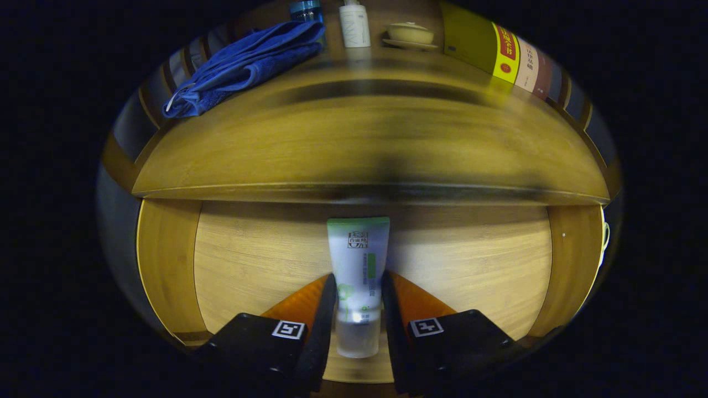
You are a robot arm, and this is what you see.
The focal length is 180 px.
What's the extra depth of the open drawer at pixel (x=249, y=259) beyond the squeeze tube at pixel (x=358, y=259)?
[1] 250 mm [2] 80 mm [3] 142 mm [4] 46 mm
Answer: [4] 46 mm
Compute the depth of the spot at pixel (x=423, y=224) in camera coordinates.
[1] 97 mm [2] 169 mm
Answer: [2] 169 mm
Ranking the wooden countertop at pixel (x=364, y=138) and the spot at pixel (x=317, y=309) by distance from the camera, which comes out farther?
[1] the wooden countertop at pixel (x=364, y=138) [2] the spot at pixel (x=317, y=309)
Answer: [2] the spot at pixel (x=317, y=309)
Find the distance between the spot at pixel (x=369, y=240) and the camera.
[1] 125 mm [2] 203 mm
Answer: [1] 125 mm
